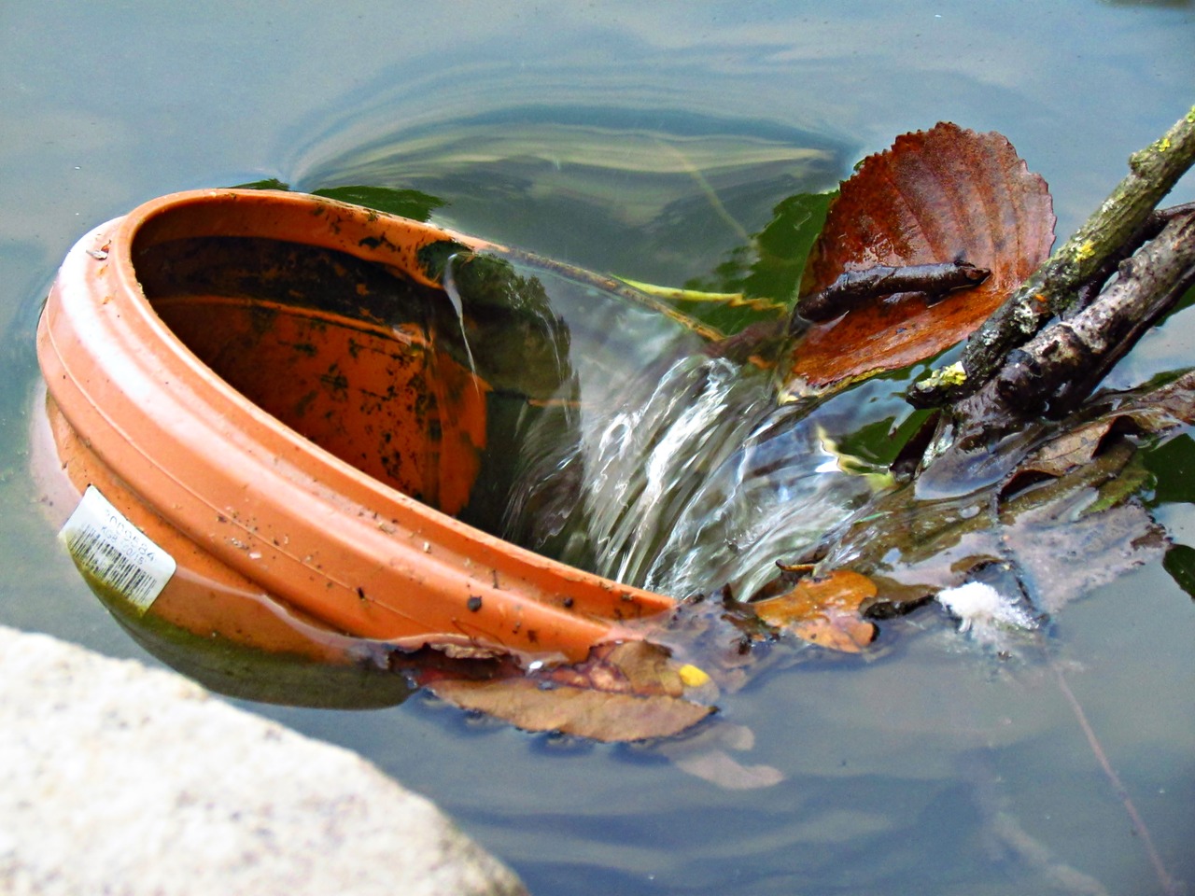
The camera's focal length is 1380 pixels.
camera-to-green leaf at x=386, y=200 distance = 493 millimeters
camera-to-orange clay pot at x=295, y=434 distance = 313 millimeters
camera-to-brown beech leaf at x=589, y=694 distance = 307 millimeters
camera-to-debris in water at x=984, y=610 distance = 319 millimeters
